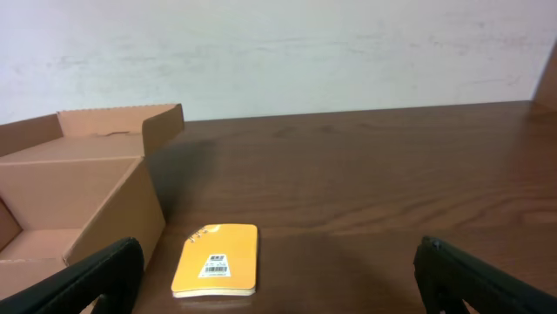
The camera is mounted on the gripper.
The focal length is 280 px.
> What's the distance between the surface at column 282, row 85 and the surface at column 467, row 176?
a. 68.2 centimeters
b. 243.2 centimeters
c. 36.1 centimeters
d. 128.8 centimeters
c. 36.1 centimeters
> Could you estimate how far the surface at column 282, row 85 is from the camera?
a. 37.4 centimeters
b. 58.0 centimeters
b. 58.0 centimeters
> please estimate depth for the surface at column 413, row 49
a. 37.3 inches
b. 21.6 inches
b. 21.6 inches
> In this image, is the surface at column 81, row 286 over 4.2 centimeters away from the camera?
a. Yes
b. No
a. Yes
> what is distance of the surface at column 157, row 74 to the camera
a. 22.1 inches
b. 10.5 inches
a. 22.1 inches
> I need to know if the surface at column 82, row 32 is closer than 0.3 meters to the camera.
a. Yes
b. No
b. No
